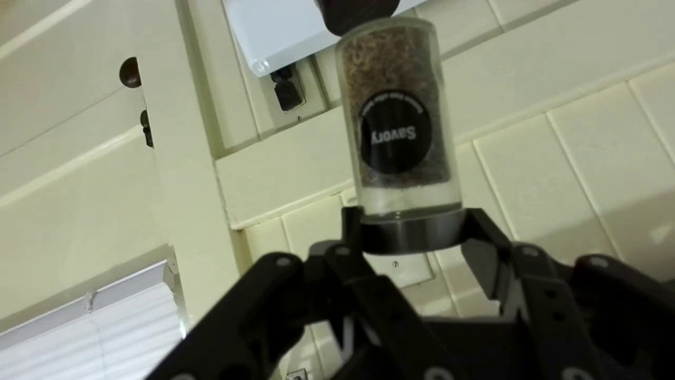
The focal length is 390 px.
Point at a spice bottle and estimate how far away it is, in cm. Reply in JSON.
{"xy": [402, 146], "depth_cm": 14.4}
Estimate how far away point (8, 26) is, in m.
0.945
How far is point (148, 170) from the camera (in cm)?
73.2
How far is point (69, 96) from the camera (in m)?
0.831
